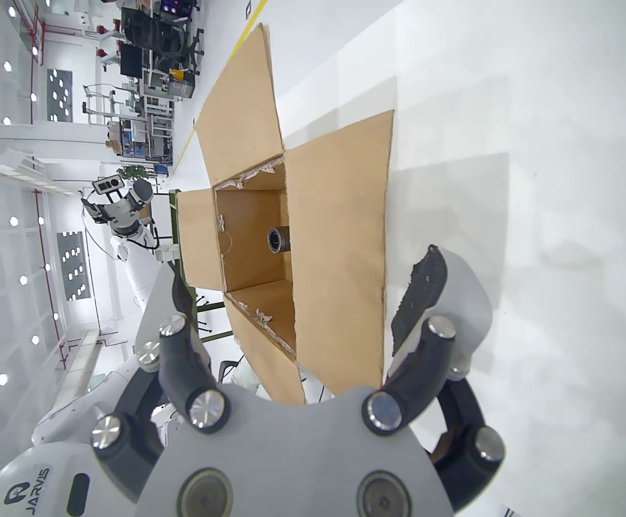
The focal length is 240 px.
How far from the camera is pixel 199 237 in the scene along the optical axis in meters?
0.51

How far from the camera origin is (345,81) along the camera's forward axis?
1.154 feet

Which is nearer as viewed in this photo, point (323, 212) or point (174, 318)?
point (174, 318)

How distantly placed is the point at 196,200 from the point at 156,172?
6567 mm

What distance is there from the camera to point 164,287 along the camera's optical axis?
98mm

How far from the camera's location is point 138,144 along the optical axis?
5.43 m

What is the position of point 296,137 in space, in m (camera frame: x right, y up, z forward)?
(-0.014, 0.234, 0.482)

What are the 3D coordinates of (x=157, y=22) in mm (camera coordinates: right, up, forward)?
(-2075, 3269, 3052)

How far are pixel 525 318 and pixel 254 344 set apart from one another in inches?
14.07

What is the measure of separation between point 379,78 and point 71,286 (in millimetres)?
8136

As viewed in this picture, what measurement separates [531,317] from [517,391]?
0.08 meters

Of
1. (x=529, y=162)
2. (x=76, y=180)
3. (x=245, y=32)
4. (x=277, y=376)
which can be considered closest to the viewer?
(x=529, y=162)

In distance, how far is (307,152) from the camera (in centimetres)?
19.6

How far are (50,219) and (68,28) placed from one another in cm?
438.7

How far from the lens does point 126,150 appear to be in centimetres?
542.4

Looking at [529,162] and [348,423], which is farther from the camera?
[529,162]

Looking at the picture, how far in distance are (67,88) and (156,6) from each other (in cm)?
348.9

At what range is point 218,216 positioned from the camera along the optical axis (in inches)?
19.04

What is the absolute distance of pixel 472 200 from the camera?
0.767 feet

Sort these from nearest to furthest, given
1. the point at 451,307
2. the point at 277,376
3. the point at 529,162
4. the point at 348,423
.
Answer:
the point at 348,423
the point at 451,307
the point at 529,162
the point at 277,376

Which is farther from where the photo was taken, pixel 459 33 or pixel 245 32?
pixel 245 32

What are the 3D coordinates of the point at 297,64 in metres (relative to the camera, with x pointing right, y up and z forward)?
(-0.034, 1.231, 1.489)

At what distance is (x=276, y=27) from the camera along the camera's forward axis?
64.51 inches
